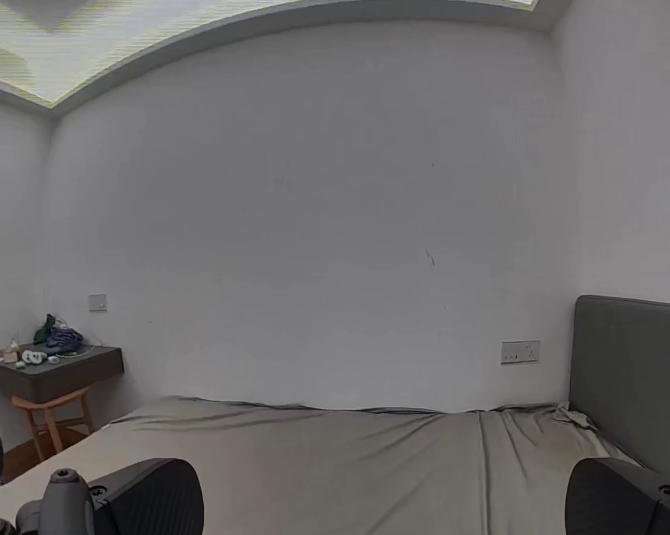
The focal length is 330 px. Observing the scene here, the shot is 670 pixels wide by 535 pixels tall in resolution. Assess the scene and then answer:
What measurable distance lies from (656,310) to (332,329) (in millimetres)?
1183

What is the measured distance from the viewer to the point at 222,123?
1.468m

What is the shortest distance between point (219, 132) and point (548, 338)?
1.784 m

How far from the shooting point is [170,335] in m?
1.488

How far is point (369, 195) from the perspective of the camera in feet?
4.359

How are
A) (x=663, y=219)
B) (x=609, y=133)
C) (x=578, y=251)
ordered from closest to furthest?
1. (x=663, y=219)
2. (x=609, y=133)
3. (x=578, y=251)

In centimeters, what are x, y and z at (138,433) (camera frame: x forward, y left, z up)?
(104.6, 81.0, -61.6)

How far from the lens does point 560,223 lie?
1175 mm

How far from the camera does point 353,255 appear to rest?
1.333m

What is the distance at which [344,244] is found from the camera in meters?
1.340

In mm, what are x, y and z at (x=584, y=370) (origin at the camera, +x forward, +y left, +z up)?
(993, -988, -389)

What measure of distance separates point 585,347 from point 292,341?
4.042 feet

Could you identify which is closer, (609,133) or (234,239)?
(609,133)

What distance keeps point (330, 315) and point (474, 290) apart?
606 millimetres

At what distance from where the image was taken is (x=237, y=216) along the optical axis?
143.2 centimetres

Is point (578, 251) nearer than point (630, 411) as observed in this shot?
No

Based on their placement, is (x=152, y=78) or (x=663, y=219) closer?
(x=663, y=219)

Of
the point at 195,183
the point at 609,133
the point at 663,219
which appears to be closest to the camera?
the point at 663,219

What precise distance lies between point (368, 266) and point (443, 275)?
0.305 metres

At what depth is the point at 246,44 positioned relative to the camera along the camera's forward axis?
1473 millimetres

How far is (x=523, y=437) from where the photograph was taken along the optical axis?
2.958 feet

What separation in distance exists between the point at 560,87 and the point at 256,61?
1497 mm

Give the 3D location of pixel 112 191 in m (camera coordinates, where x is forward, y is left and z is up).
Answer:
(1.592, 1.280, 0.469)
